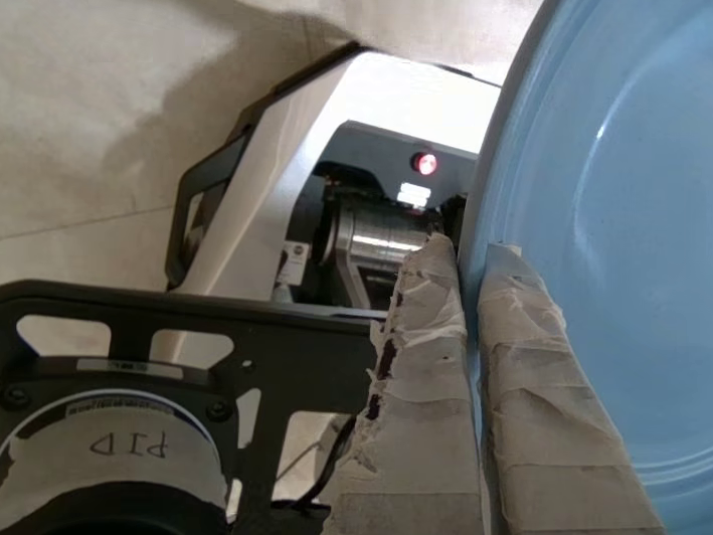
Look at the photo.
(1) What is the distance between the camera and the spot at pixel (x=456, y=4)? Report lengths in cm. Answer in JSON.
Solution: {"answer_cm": 66.9}
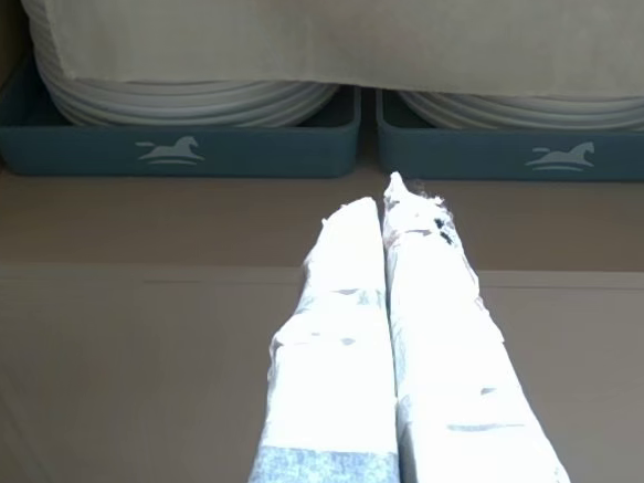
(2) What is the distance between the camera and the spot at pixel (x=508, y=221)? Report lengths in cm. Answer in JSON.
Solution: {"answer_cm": 45.5}
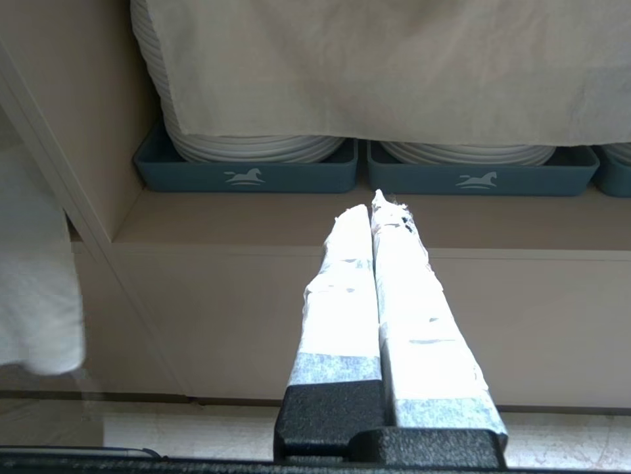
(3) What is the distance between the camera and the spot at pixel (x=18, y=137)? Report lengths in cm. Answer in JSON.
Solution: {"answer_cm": 45.6}
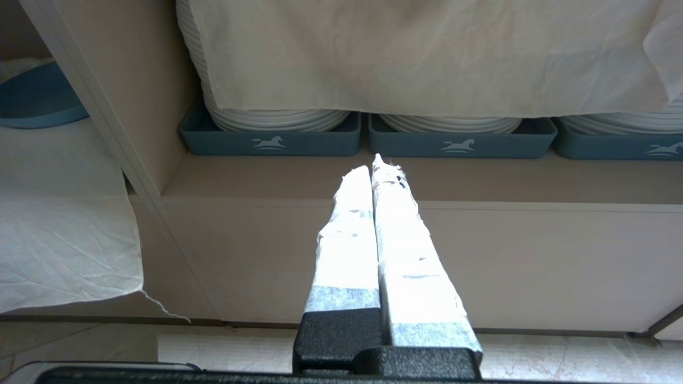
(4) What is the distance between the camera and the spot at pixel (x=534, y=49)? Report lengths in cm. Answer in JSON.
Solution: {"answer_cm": 37.8}
